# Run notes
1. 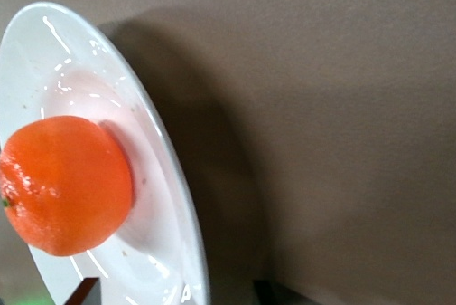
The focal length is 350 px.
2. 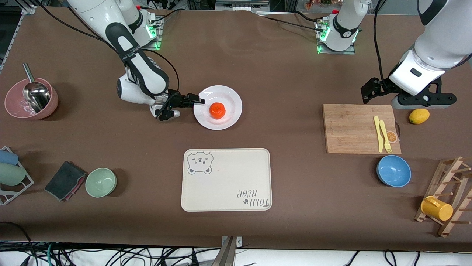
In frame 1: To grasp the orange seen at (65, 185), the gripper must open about 6.7 centimeters.
